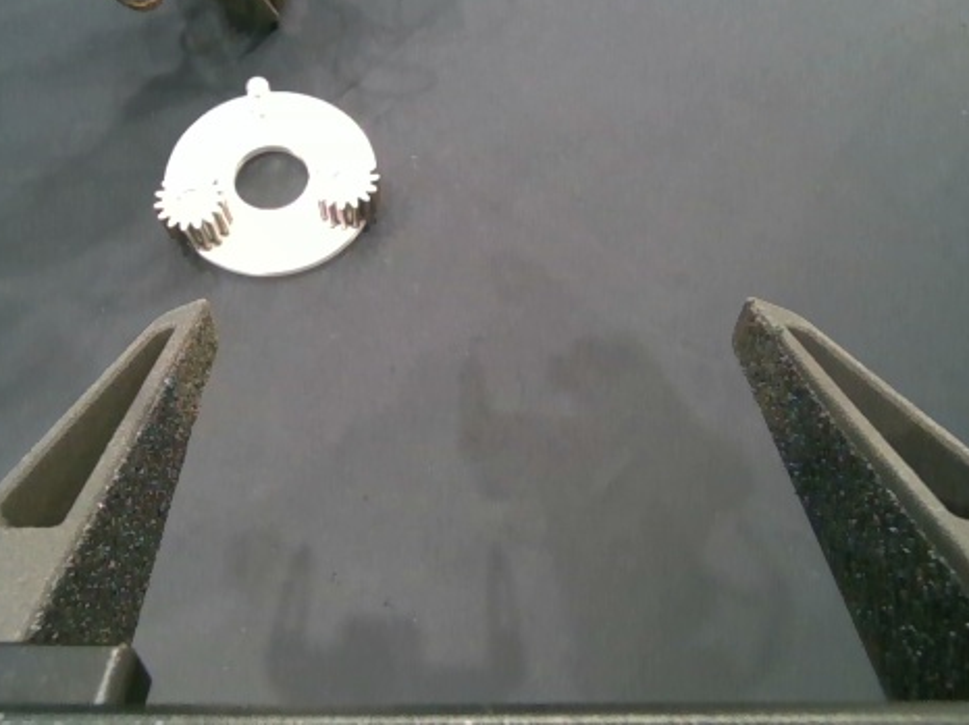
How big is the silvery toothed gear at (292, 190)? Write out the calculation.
Real size ≈ 13.9 cm
Endpoints: (176, 147), (369, 220)
Size in the image = √((369 - 176)² + (220 - 147)²) = 206 px
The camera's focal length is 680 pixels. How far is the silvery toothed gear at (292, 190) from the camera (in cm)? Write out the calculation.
Distance from the camera = focal length · real size / size in the image = 680 · 13.9 / 206 = 45.9 cm
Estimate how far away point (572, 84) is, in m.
0.483
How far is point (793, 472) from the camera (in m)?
0.105
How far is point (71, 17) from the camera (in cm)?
49.9
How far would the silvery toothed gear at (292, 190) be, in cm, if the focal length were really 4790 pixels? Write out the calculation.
Distance from the camera = focal length · real size / size in the image = 4790 · 13.9 / 206 = 323.2 cm
